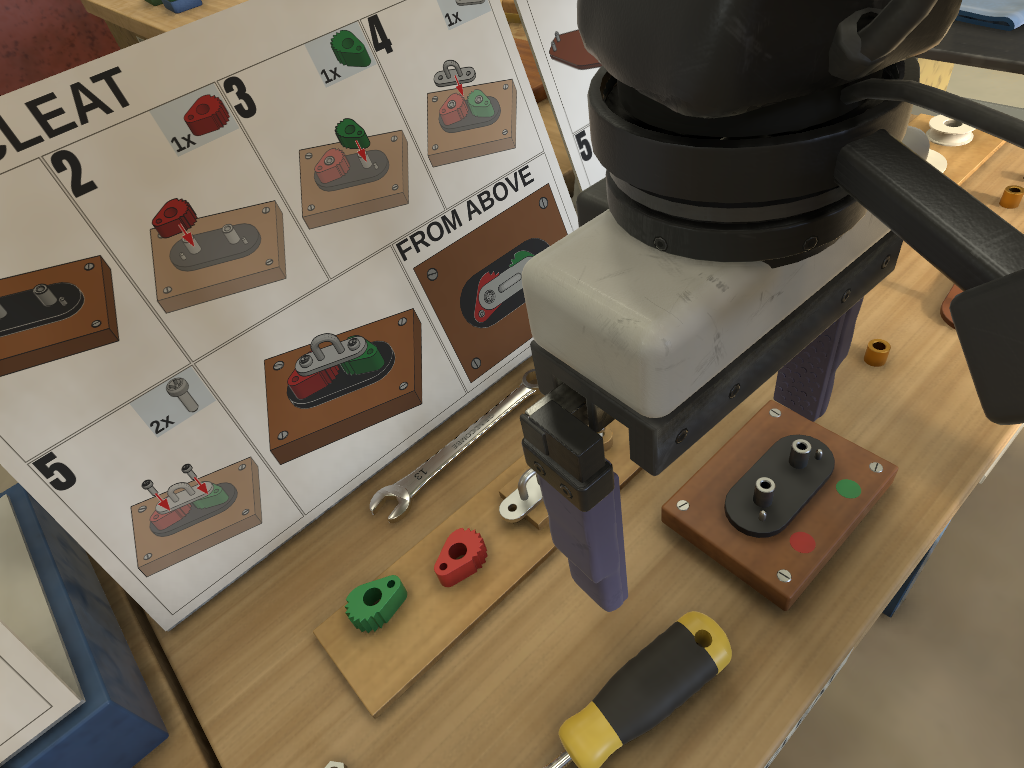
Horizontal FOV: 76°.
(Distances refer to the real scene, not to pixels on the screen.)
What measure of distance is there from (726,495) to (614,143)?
12.23 inches

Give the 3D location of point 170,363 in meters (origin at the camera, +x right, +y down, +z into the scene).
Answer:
(-0.205, -0.012, 0.395)

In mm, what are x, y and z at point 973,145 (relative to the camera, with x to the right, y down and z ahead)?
(460, -237, 654)

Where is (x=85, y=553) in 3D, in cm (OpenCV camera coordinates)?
(-31.2, 12.4, 48.1)

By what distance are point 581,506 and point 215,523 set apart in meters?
0.335

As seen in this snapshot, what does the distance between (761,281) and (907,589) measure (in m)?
1.151

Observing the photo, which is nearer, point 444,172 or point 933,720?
point 444,172

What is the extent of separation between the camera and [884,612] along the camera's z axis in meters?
1.149

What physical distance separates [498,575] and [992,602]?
114.1cm

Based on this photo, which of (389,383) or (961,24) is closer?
(389,383)

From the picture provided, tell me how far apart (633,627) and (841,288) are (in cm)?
26.1

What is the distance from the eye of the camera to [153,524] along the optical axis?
0.408m

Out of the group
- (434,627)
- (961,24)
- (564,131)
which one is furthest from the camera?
(961,24)

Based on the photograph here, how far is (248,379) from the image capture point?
0.423m

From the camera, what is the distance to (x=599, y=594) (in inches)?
8.85

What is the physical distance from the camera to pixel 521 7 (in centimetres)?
48.1

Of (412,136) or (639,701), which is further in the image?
(412,136)

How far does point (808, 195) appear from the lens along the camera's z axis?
137 millimetres

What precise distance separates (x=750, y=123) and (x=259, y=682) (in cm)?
40.6

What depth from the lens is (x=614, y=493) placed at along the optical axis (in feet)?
0.615

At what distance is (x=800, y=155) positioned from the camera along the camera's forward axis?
0.410 ft

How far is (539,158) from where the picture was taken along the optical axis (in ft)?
1.693

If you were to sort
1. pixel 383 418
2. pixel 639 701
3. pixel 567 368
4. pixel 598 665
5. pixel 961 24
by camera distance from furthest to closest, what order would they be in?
pixel 961 24 > pixel 383 418 > pixel 598 665 > pixel 639 701 > pixel 567 368
